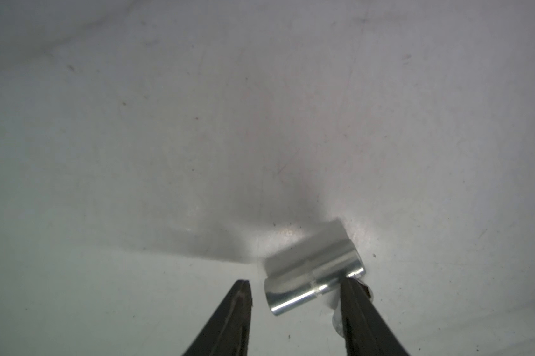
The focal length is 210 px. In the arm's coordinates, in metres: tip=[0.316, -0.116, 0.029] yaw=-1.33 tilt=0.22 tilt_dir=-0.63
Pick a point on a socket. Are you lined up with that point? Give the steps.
Socket: at (315, 278)
Going straight down, the gripper lands at: (282, 259)
Gap right in the picture: about 0.015 m
Gap up in the picture: about -0.004 m
Picture right, in the arm's axes = (cos(yaw), sin(yaw)) = (cos(-1.33), sin(-1.33)) = (0.238, -0.971)
Picture up, in the arm's axes = (-sin(yaw), cos(yaw)) = (0.971, 0.238)
Move = gap right * picture right + gap up * picture up = 0.015 * (0.238, -0.971) + (-0.004) * (0.971, 0.238) = (0.000, -0.016) m
Target = tip + move = (0.316, -0.116) + (0.000, -0.016) = (0.316, -0.132) m
Length of the move = sqrt(0.000^2 + (-0.016)^2) = 0.016 m
Lined up (within 0.02 m)? 0.016 < 0.02, so yes
